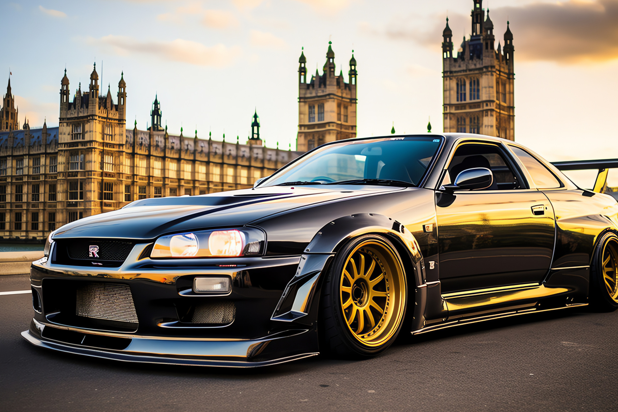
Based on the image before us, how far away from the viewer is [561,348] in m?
3.53

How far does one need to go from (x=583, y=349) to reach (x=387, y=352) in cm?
111

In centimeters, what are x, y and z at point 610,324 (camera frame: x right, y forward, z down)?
(209, 439, 82)

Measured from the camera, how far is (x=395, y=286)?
3393 millimetres

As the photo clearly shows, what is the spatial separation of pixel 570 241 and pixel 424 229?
1643 mm

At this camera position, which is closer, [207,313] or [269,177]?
[207,313]

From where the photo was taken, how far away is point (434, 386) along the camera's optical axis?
2.71 meters

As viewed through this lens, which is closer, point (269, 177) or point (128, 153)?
point (269, 177)

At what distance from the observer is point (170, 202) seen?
3.54 metres

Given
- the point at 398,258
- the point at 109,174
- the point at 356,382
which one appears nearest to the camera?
the point at 356,382

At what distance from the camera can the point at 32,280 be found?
11.3 ft

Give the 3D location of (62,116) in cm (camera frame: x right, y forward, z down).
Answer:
(-2929, 7661, -1061)

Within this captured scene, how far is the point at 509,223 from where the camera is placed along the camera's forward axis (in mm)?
4069

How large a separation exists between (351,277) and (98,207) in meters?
73.6

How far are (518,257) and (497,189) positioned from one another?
47cm

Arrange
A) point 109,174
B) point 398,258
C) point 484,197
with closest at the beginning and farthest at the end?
point 398,258 → point 484,197 → point 109,174

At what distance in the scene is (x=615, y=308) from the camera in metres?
5.02

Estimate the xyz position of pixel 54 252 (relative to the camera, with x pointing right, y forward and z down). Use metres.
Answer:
(-1.29, 3.28, 0.23)

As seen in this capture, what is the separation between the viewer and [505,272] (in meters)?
4.01

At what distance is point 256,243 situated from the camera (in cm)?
290

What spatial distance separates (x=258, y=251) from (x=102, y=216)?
1.15m

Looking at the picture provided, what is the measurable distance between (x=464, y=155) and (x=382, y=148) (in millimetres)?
601
